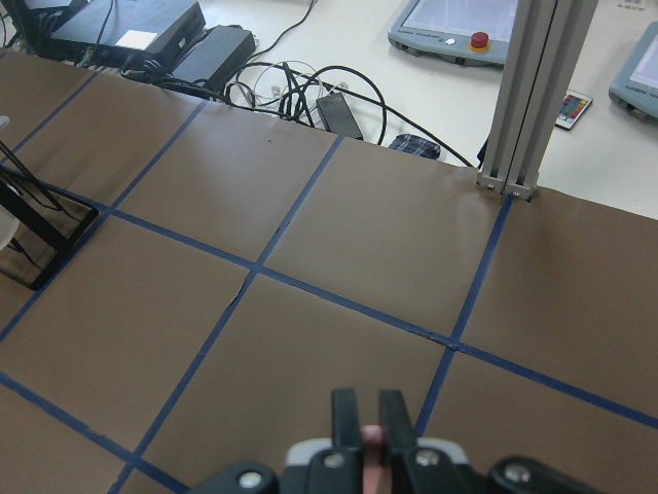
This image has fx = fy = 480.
**Pick the farther one: the spot at (x=285, y=54) or the spot at (x=110, y=457).**
The spot at (x=285, y=54)

**Pick the farther one: the spot at (x=86, y=304) or the spot at (x=399, y=402).**
The spot at (x=86, y=304)

**Pick the farther one: the spot at (x=90, y=16) or the spot at (x=593, y=140).**
The spot at (x=90, y=16)

**Is the spot at (x=588, y=106) less than 1000 millimeters from the camera?**
Yep

**Please give distance of the spot at (x=110, y=457) from the spot at (x=588, y=106).**
807 millimeters

**Please estimate how far the spot at (x=399, y=402) lies from the spot at (x=593, y=140).**
705 millimeters

**Could you tell me how far apart the spot at (x=90, y=16) and the spot at (x=86, y=304) really are?**
713 millimeters

